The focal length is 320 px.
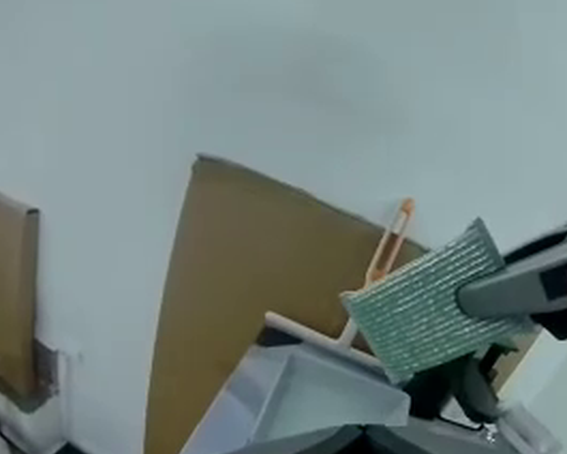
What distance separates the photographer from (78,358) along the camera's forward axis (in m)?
0.710

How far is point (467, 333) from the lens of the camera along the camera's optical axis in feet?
0.647

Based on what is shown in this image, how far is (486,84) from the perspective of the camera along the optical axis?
1.289 ft

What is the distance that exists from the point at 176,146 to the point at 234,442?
1.442 ft

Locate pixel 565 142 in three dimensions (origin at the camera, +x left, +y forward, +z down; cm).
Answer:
(-41.3, 37.0, -14.4)

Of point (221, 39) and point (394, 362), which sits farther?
point (221, 39)

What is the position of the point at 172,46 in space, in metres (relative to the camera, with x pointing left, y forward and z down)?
(0.188, 0.509, -0.295)

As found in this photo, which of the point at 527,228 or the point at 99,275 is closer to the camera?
the point at 527,228

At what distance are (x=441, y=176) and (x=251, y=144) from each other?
11.28 inches

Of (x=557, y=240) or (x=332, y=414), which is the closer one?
(x=557, y=240)

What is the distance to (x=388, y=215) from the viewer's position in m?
0.456

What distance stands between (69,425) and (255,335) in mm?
750

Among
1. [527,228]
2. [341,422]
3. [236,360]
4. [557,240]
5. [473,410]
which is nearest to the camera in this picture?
[557,240]

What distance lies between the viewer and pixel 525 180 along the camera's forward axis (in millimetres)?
396

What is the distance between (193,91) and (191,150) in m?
0.095

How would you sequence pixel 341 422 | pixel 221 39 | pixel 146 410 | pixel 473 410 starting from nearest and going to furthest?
pixel 473 410 → pixel 341 422 → pixel 221 39 → pixel 146 410

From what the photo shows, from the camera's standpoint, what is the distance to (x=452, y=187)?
42.8 centimetres

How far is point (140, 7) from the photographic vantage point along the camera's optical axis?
0.515 metres

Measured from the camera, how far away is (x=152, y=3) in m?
0.508

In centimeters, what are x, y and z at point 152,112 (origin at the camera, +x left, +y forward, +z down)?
(22.0, 53.5, -19.1)

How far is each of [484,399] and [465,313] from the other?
0.161 meters

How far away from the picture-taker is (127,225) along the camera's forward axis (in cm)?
58.8

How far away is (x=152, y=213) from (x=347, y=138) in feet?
1.149
